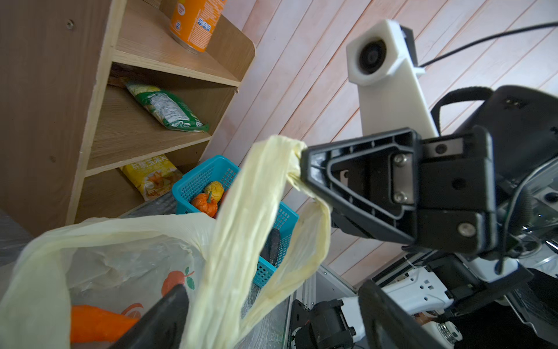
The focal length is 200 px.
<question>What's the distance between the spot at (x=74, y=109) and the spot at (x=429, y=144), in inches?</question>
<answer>12.6in or so.</answer>
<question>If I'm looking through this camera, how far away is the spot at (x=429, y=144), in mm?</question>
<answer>That's 123mm.</answer>
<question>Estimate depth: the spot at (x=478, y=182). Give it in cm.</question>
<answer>It's about 10.3cm away.</answer>
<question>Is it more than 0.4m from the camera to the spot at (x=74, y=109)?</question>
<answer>No.</answer>
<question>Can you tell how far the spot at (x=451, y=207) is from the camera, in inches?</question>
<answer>The spot at (x=451, y=207) sits about 4.3in away.</answer>
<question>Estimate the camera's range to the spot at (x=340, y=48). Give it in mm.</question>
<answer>It's about 519mm away.</answer>
